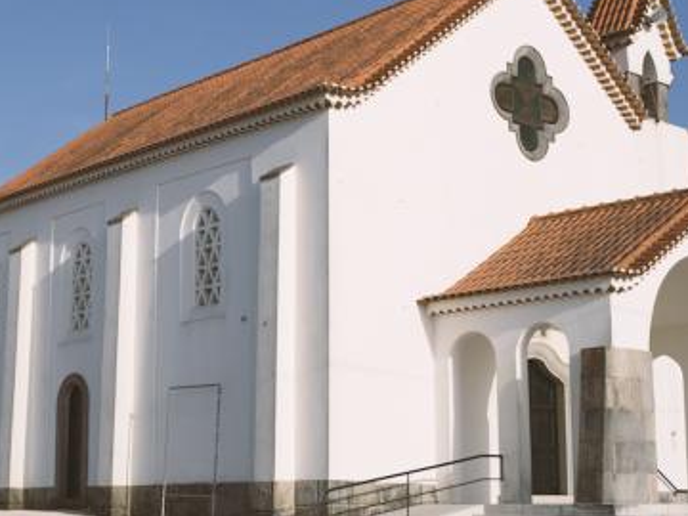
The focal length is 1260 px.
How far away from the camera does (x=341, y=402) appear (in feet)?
64.1

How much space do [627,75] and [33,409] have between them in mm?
15160

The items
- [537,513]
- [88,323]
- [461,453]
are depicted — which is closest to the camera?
[537,513]

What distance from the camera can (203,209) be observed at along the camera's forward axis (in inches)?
889

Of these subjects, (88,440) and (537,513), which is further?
(88,440)

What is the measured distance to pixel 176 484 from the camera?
2179 centimetres

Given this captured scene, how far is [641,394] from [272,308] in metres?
5.87

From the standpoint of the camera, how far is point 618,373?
18043mm

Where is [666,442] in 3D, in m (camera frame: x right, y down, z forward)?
(6.35, 3.64, 25.01)

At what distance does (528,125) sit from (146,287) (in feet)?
25.8

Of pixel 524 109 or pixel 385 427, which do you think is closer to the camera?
pixel 385 427

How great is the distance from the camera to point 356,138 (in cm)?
2076

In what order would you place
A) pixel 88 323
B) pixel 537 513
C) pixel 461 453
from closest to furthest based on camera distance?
pixel 537 513 < pixel 461 453 < pixel 88 323

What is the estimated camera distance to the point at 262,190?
20.9 metres

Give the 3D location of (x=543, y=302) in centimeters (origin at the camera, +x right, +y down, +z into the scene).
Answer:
(307, 69, 1942)

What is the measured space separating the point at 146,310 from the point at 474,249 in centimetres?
620

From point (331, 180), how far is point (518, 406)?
461 centimetres

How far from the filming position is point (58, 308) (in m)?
26.2

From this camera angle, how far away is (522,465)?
19.4 meters

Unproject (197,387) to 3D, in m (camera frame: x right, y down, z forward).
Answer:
(-2.55, 2.24, 21.85)

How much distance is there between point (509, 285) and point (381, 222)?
2.43m

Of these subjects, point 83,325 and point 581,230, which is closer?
point 581,230

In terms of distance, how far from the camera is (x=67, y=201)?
26428mm
